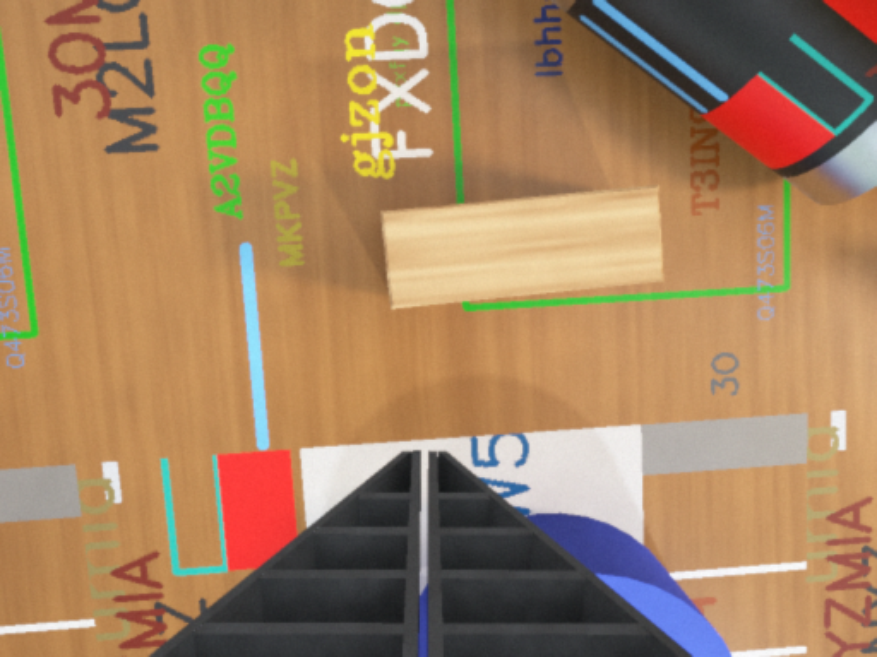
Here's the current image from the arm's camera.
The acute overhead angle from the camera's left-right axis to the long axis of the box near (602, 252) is 6°.
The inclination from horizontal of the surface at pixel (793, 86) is 37°.
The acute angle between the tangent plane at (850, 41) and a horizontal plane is 2°.
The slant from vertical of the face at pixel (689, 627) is 90°.
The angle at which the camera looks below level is 82°.
